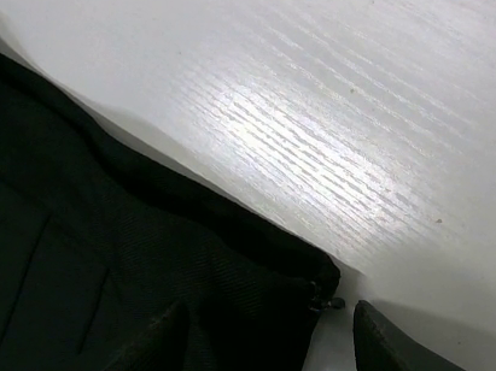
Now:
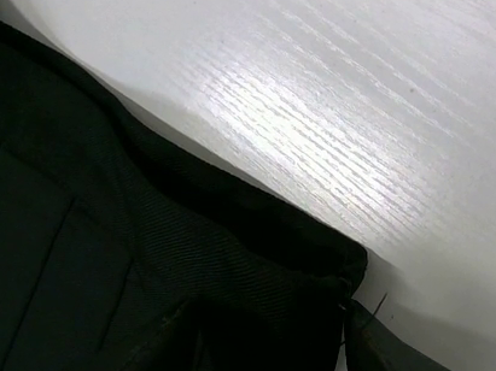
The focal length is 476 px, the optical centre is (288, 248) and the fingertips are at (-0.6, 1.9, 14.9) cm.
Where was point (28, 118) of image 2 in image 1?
[7, 137]
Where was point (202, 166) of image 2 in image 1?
[176, 178]
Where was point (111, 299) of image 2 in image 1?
[91, 306]
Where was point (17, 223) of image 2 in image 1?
[0, 238]
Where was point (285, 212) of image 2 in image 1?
[256, 222]
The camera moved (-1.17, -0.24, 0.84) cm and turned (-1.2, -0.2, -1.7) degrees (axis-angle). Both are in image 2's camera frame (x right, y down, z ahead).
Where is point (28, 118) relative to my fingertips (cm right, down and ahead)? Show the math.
Same point in image 1: (7, 137)
Lens distortion: small
With the camera's turn undone = (7, 137) rotated by (1.2, 0.2, 1.7) degrees = (11, 118)
Shift in x = 11 − 28 = -17 px
Pixels from centre = 11 − 288 = -277 px
Depth = (focal length × move right − pixels from centre × move ahead) ÷ shift = (476 × (-1.17) − (-277) × 0.84) ÷ (-17) = (-556.92 − (-232.68)) ÷ (-17) = -324.24 ÷ (-17) = 19.1 cm
Right of the camera ≈ -10.6 cm
Down from the camera ≈ -5.3 cm
From the fingertips = (right, down, depth) − fingertips = (-10.6, -5.3, 19.1) − (-0.6, 1.9, 14.9) = (-10.0, -7.2, 4.2) cm
Would the fingertips close on that exact spot? no
